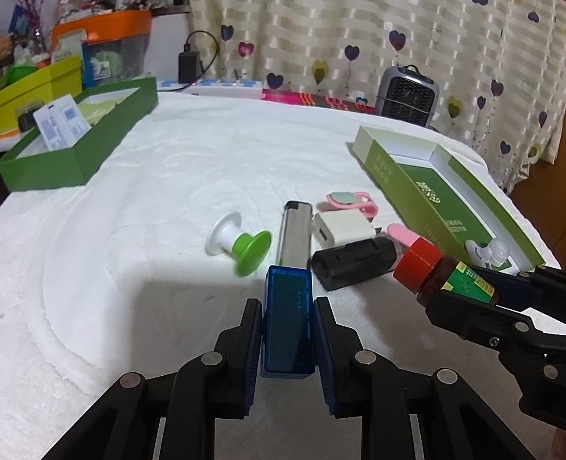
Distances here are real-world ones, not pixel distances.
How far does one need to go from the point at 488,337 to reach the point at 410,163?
307 millimetres

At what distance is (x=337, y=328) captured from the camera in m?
0.09

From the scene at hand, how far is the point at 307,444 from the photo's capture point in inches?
3.99

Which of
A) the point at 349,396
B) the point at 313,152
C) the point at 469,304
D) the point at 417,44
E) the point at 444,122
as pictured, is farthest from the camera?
the point at 444,122

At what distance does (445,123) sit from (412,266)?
0.88 m

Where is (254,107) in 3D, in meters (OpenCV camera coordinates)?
(-0.045, -0.194, 0.395)

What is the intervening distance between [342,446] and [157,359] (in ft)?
0.35

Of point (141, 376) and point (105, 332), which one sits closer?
point (141, 376)

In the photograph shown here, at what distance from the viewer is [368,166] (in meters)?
0.29

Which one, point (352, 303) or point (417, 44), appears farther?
point (417, 44)

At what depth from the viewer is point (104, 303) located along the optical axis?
0.14 meters

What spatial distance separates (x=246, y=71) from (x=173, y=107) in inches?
16.45

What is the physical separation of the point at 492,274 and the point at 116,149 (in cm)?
36.1

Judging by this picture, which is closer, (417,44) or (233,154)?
(233,154)

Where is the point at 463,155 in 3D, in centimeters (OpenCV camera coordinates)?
(35.0, -14.7, 42.5)

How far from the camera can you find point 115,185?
21.5cm

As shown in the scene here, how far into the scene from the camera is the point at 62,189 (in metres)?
0.20

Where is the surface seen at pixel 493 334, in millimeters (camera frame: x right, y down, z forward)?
(86, 42, 79)

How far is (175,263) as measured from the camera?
6.73 inches

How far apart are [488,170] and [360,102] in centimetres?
61.1

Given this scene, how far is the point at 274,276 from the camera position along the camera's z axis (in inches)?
4.89

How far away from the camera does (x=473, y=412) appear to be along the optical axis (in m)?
0.05

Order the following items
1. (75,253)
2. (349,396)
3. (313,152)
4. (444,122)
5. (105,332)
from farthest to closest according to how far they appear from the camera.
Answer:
(444,122) → (313,152) → (75,253) → (105,332) → (349,396)
